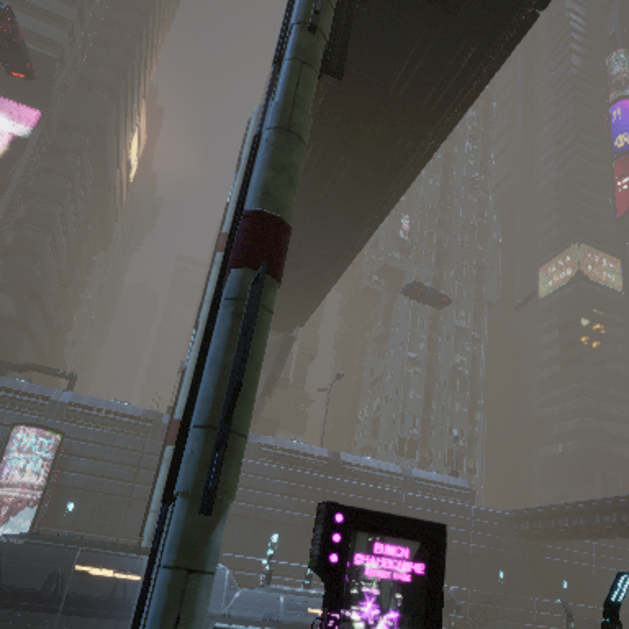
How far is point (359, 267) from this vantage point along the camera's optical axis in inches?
2951

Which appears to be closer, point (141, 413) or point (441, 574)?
point (441, 574)

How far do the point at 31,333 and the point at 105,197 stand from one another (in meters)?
26.0

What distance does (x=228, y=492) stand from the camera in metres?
6.85

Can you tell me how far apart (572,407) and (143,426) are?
58016 millimetres

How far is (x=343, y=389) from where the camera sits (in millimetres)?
72607

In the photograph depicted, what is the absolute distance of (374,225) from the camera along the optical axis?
84.0 feet

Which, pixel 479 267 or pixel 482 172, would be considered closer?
pixel 479 267

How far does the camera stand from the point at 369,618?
765 centimetres

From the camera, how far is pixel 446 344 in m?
62.0

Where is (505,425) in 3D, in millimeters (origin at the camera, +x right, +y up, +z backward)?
(28386, -16531, -74095)

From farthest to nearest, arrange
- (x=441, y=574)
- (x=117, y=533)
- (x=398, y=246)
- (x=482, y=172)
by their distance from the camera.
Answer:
(x=482, y=172) > (x=398, y=246) > (x=117, y=533) > (x=441, y=574)

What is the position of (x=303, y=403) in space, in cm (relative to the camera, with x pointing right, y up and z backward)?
(-107, -1054, -5973)

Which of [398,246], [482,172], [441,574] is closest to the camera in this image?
[441,574]

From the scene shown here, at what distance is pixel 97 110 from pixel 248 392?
59.2m

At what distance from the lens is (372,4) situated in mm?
16123

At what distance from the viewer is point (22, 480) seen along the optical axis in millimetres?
30007

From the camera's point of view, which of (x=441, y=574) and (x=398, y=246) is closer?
(x=441, y=574)

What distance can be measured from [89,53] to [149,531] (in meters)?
57.4

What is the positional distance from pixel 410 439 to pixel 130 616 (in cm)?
4313

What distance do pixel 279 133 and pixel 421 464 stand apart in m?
51.1

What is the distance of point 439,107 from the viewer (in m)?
18.5

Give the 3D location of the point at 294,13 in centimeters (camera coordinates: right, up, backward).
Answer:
(-33, 569, -1115)
